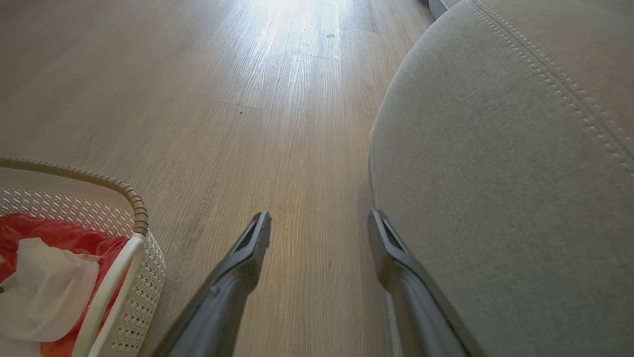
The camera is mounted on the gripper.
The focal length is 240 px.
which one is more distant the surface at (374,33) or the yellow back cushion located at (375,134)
I can't answer that: there isn't a yellow back cushion in the photo.

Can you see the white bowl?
No

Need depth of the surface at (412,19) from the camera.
About 112.0 cm

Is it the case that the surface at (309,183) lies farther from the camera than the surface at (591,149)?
Yes

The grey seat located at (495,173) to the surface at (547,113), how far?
About 4.6 cm

